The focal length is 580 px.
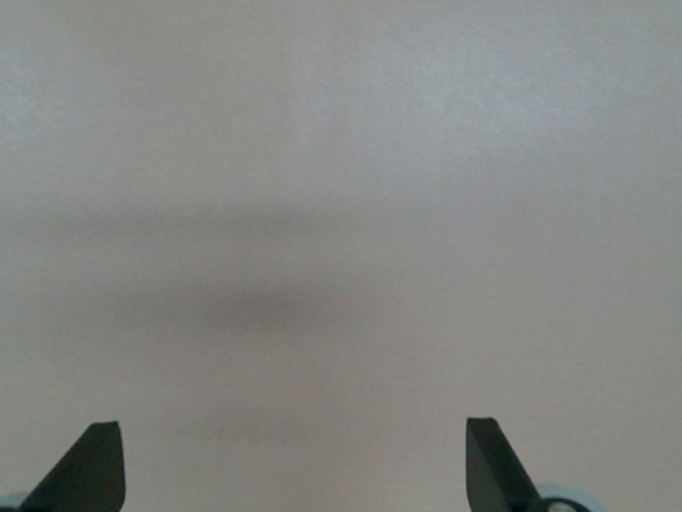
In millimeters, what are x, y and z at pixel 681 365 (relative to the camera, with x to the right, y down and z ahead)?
(343, 110, 596)

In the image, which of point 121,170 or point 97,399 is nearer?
point 121,170

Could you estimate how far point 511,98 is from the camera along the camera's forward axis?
555 mm

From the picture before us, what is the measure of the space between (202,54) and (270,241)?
198mm

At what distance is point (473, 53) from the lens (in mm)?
548

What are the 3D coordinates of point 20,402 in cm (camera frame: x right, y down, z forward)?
(-35.5, 16.2, 64.7)

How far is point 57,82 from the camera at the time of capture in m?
0.577

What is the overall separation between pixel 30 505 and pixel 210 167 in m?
0.492

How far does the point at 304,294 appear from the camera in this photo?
60.5cm

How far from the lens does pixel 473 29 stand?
544mm

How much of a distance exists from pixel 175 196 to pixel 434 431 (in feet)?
1.195

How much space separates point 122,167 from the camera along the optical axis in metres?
0.590

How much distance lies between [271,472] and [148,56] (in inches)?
17.95

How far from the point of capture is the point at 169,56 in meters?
0.566

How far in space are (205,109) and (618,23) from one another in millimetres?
405

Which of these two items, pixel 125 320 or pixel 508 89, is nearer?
pixel 508 89

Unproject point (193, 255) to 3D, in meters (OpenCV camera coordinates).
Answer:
(-0.153, -0.001, 0.604)

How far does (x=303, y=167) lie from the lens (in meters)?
0.580

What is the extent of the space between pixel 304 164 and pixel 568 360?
333mm

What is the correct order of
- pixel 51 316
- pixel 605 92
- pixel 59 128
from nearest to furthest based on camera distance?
pixel 605 92 < pixel 59 128 < pixel 51 316

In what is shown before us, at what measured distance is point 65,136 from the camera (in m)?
0.588

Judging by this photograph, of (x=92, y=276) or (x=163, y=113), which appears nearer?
(x=163, y=113)

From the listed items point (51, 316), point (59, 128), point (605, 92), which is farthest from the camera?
point (51, 316)
